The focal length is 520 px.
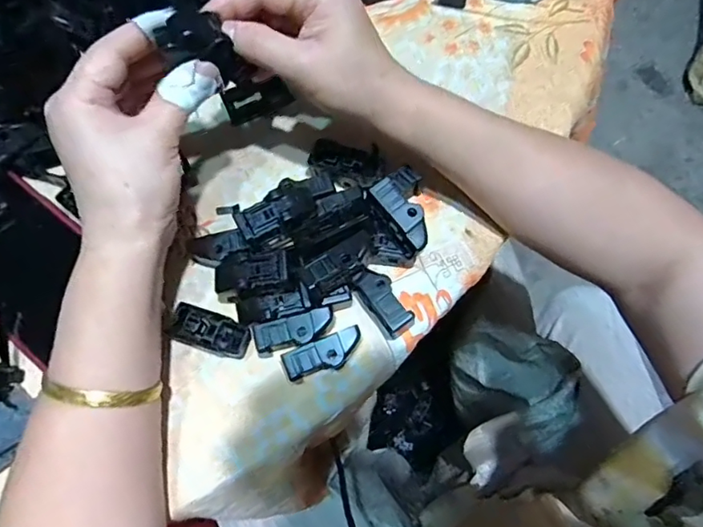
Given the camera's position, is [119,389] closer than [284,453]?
Yes

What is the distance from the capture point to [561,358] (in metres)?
0.572

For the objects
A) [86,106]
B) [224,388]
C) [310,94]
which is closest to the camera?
[86,106]

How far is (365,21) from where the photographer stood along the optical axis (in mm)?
291

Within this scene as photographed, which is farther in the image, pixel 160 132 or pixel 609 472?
pixel 609 472

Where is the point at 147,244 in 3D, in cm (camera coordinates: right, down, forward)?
(-10.1, -0.9, 26.7)

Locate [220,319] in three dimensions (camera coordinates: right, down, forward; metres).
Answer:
(-0.081, 0.035, 0.328)

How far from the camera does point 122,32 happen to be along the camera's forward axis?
0.268 m

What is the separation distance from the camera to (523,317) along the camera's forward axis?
1.924 ft

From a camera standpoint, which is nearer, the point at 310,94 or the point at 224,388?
the point at 310,94

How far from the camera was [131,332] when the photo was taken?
0.267 metres

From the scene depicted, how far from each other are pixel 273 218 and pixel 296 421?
0.408 feet

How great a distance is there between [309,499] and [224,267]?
31.8cm

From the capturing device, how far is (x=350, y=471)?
0.555 metres

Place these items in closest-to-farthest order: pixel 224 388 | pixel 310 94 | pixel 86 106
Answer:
1. pixel 86 106
2. pixel 310 94
3. pixel 224 388

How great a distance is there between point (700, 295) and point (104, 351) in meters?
0.334

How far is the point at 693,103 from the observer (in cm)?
130.5

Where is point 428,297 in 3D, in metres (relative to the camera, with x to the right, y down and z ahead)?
(0.050, 0.022, 0.335)

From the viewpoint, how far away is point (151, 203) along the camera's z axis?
26.6cm

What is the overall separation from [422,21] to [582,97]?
136 millimetres

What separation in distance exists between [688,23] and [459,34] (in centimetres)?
134.9

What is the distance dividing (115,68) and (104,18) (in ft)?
0.444

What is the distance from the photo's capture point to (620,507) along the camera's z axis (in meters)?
0.304
